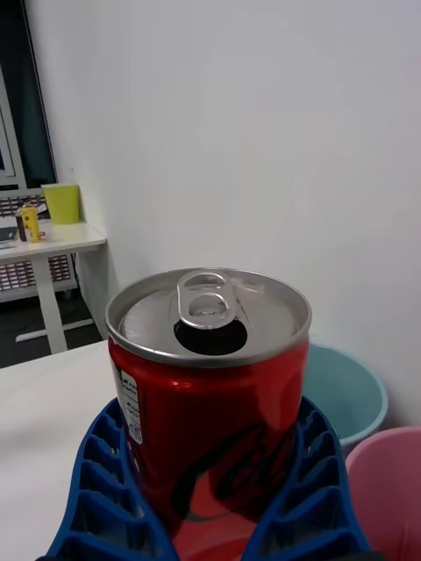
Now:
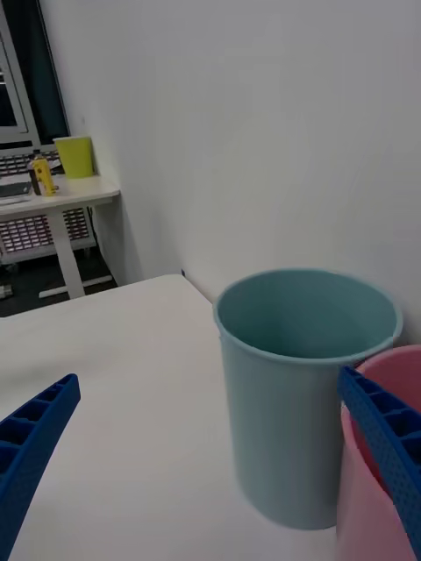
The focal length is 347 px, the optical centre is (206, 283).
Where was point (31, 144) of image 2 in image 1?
[17, 187]
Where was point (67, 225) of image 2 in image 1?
[50, 267]
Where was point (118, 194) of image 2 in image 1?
[105, 242]
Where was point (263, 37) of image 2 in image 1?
[251, 128]
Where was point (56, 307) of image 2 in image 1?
[40, 361]
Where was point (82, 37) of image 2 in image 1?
[76, 97]
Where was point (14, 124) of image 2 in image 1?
[2, 167]
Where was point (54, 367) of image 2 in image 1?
[38, 430]
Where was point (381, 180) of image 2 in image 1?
[361, 266]
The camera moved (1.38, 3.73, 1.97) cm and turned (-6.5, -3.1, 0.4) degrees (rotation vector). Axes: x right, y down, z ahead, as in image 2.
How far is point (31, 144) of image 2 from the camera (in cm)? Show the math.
In image 1: (17, 187)
Lens distortion: small
With the camera's turn undone = (17, 187) rotated by (6.5, 3.1, -0.4) degrees = (33, 148)
Parallax in y = 148 - 144 = 4 px, too small to triangulate
Depth by eye ≈ 303.9 cm
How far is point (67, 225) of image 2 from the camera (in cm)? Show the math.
In image 1: (50, 267)
Lens distortion: small
With the camera's turn undone = (50, 267) rotated by (6.5, 3.1, -0.4) degrees = (70, 229)
Parallax in y = 229 - 225 = 4 px, too small to triangulate
Depth by eye ≈ 323.8 cm
